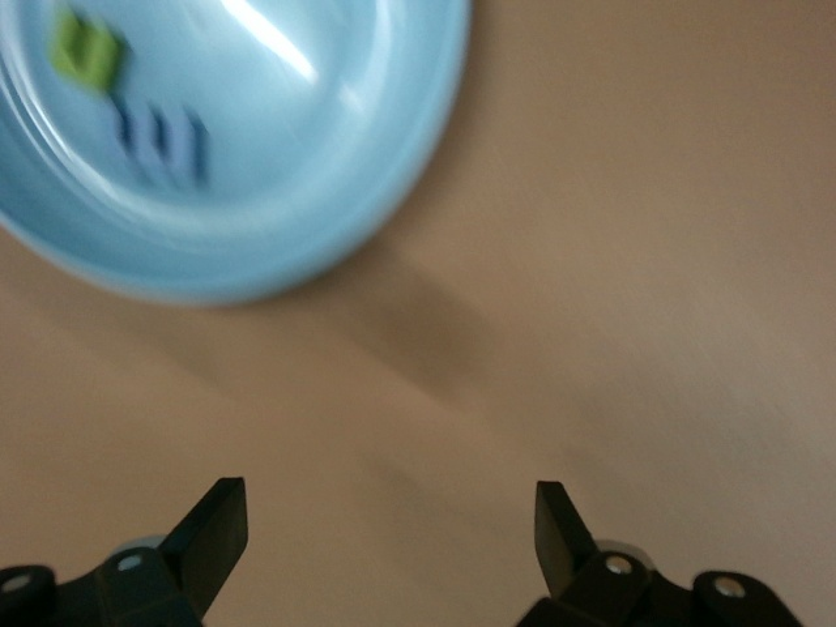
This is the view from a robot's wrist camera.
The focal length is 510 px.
- EE-frame delta to the green letter at (85, 46) (centimeters): left: 11.3, then up: 16.0, then forward: 3.4
- the blue letter at (163, 141) approach depth from fingertips (centimeters): 3.9
- fingertip line-up move for the blue letter at (163, 141) (centimeters): left: 8.8, then up: 12.7
